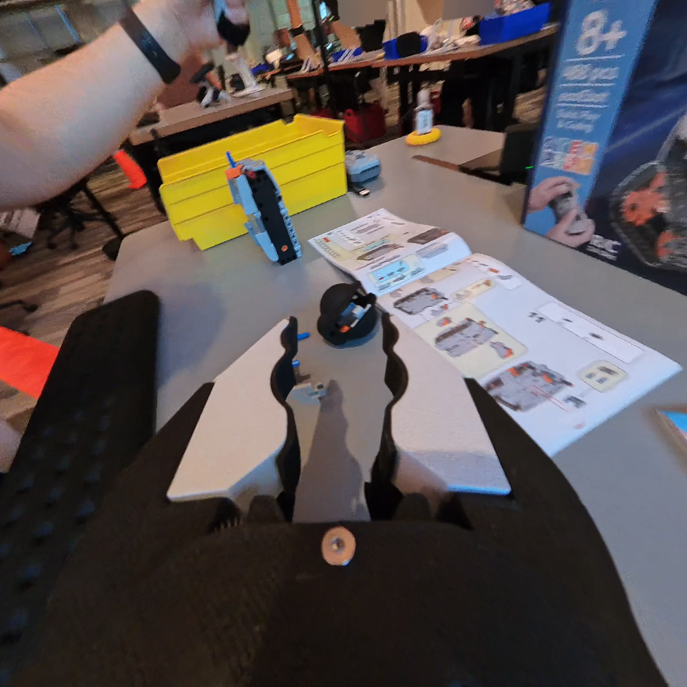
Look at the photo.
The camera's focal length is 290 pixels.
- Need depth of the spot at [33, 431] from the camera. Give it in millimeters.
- 232 mm
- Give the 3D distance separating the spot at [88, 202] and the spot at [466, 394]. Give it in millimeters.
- 5244 mm
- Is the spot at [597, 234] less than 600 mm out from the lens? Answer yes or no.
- Yes
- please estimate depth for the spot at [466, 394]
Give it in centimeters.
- 8.7 cm
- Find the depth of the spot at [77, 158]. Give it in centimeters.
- 33.3 cm
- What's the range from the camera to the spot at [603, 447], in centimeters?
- 16.5 cm
